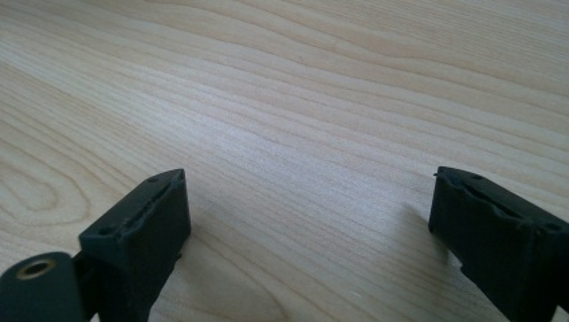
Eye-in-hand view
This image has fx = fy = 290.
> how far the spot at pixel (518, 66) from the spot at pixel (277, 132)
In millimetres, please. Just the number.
121
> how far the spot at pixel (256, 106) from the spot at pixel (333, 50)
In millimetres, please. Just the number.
50
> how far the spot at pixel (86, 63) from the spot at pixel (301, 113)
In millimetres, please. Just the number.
105
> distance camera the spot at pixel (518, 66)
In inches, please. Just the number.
5.4
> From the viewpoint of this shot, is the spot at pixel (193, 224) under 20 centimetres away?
yep
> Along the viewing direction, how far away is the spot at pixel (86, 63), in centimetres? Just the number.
13.7
